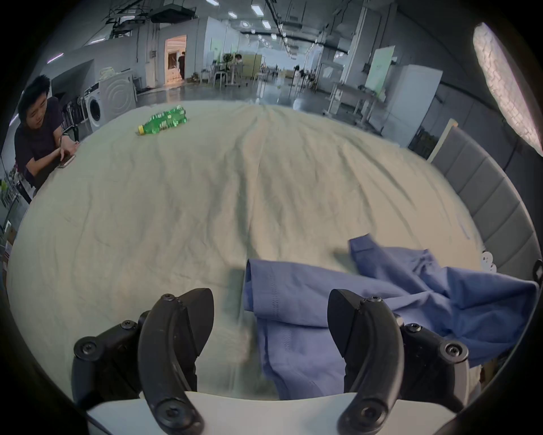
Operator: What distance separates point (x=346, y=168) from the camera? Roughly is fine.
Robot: 32 cm
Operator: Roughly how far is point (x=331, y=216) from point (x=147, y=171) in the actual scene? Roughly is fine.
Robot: 32 cm
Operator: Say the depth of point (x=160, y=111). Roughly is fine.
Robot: 47 cm
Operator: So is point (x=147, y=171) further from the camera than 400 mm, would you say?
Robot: no
